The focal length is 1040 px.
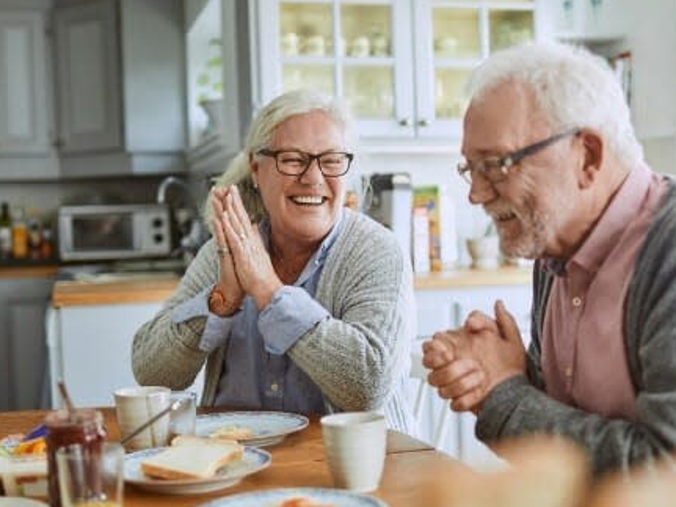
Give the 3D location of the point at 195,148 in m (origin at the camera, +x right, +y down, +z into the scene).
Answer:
(-0.70, -0.51, 5.15)

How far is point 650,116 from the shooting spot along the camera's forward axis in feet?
11.9

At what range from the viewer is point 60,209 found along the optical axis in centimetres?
565

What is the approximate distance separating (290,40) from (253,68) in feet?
0.59

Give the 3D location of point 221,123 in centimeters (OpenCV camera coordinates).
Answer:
(-48, -54, 437)

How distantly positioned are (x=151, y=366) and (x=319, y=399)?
0.35 meters

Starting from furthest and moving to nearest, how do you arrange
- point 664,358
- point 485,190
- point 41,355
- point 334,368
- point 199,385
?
point 41,355
point 199,385
point 334,368
point 485,190
point 664,358

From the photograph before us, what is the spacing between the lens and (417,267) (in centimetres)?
385

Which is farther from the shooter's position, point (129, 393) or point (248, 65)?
point (248, 65)

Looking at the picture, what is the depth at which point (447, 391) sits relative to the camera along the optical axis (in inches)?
54.5

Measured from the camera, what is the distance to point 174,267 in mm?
5164

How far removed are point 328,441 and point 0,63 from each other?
190 inches

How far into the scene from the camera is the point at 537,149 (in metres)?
1.35

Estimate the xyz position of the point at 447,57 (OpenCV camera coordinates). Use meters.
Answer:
(0.42, -0.75, 3.97)

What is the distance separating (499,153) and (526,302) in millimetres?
2330

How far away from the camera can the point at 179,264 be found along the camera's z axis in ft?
17.0

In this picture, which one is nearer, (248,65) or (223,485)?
(223,485)

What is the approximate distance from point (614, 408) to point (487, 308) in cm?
226

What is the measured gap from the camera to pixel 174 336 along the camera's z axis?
2009mm

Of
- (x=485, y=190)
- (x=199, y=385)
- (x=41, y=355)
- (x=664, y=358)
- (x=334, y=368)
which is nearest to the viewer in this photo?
(x=664, y=358)

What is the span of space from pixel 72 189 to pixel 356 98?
8.52 ft

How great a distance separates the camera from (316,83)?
12.9 feet

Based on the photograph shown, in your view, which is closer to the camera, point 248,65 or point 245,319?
point 245,319
